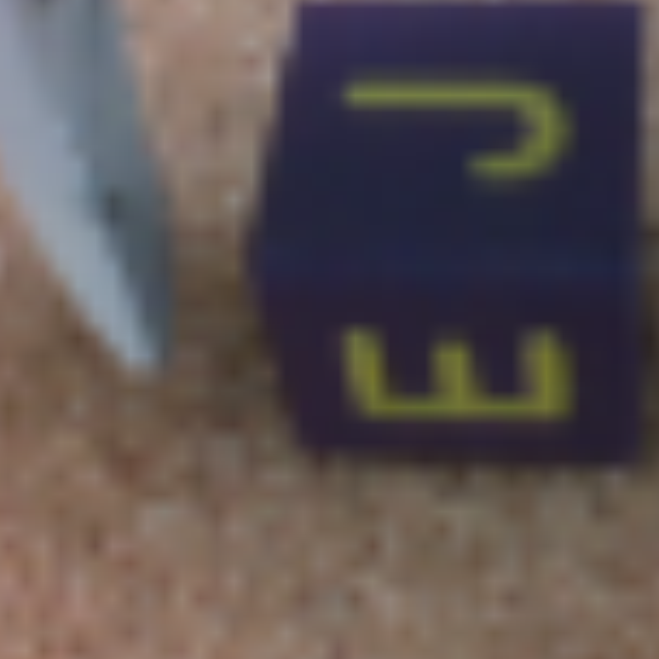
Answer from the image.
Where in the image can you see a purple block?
column 442, row 234
